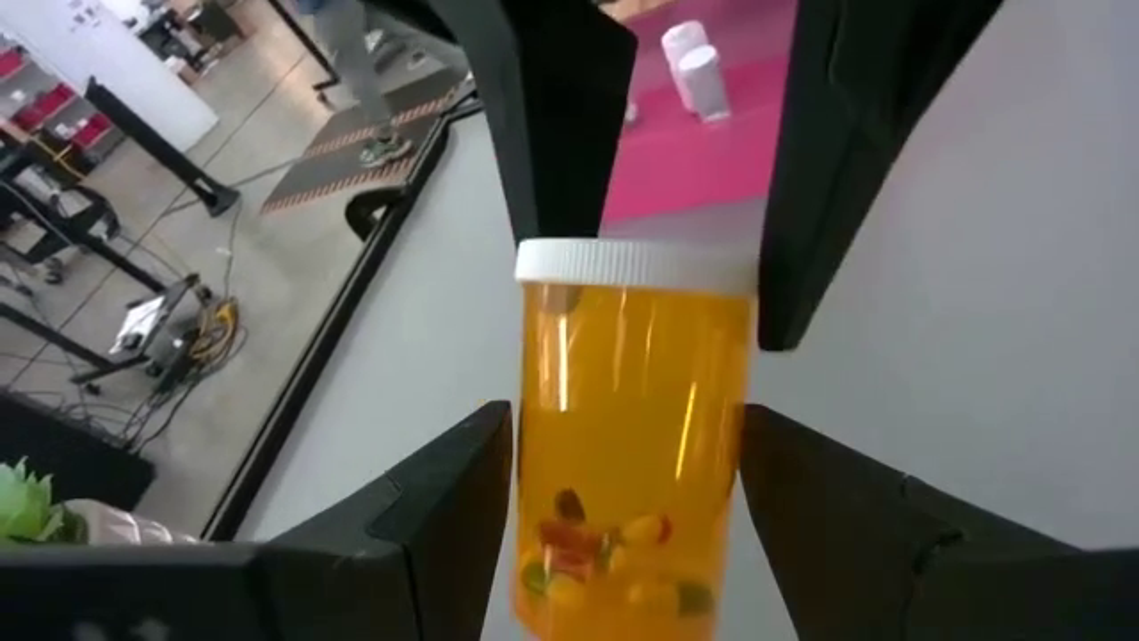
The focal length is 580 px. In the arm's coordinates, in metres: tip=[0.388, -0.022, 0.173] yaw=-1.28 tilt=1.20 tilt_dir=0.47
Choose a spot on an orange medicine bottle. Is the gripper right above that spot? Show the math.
Orange medicine bottle: at (632, 446)
Where the gripper would land: (627, 426)
Error right in the image ≈ 0.005 m
Error up in the image ≈ -0.013 m
Image right, in the arm's axes = (cos(yaw), sin(yaw)) = (cos(-1.28), sin(-1.28)) = (0.287, -0.958)
Image up, in the arm's axes = (-sin(yaw), cos(yaw)) = (0.958, 0.287)
Move = error right × image right + error up × image up = 0.005 × (0.287, -0.958) + (-0.013) × (0.958, 0.287) = (-0.011, -0.009) m
Target = tip + move = (0.388, -0.022) + (-0.011, -0.009) = (0.377, -0.031) m
Distance to move = √((-0.011)² + (-0.009)²) = 0.014 m
Lined up (within 0.02 m)? 0.014 < 0.02, so yes
